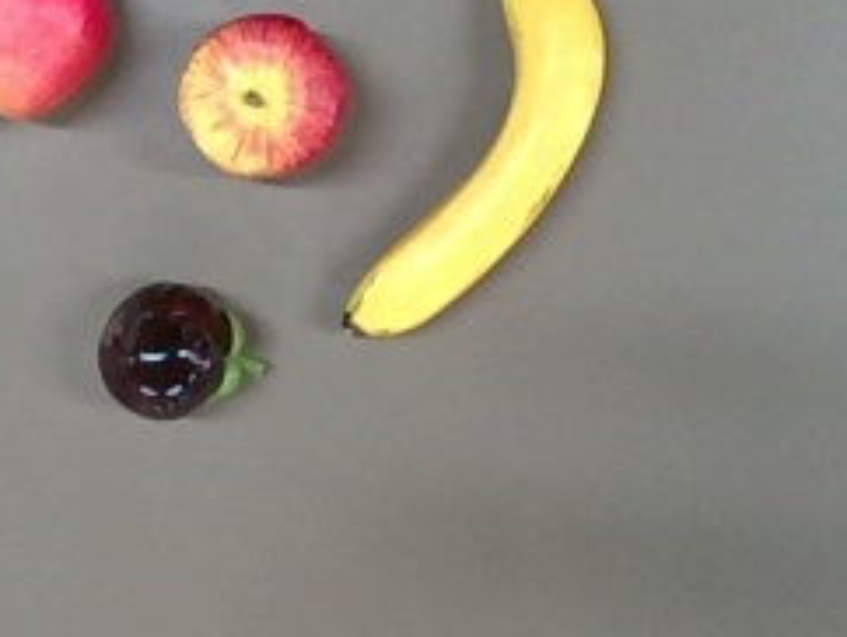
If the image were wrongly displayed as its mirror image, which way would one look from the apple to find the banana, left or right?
Left.
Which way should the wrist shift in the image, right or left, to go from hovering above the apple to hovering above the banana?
Right.
